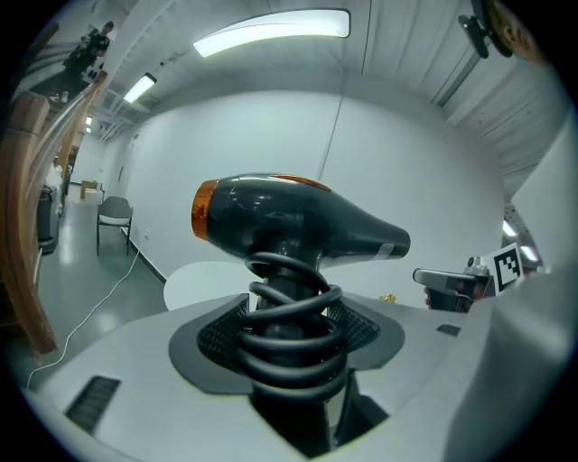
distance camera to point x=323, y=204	10.1 centimeters.
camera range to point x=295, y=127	85.5 centimeters.
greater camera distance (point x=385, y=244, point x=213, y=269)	Point x=213, y=269.
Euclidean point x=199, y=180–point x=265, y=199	127.8 centimeters.
